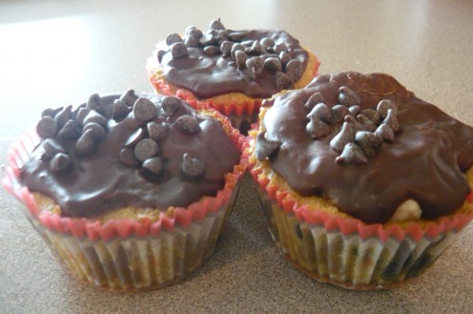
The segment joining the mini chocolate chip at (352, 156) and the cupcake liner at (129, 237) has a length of 68 millimeters.
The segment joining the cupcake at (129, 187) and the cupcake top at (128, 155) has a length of 11 millimeters.
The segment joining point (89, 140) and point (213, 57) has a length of 85 millimeters.
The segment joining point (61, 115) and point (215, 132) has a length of 49 millimeters.
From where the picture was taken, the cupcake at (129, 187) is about 224 millimeters away.
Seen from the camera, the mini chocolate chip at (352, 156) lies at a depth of 221 millimeters.
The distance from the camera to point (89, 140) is 230 millimeters.
